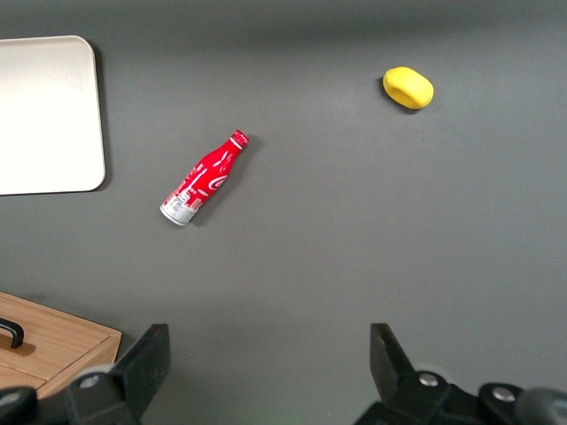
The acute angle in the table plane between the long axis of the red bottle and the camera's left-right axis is 47°.
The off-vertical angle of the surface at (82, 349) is 1°.
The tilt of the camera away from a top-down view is 6°.
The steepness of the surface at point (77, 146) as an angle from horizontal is 0°.
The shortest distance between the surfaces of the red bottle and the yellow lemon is 23.5 cm.
